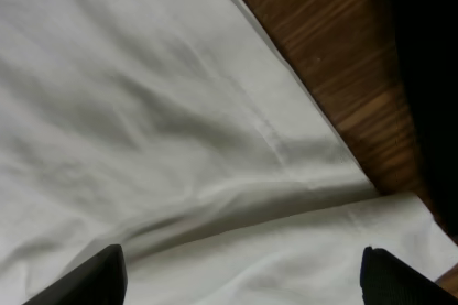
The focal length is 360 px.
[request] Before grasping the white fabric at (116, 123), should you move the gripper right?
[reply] nope
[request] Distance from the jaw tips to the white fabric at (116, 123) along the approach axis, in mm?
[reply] The gripper's remaining advance to be level with the white fabric at (116, 123) is 82mm.
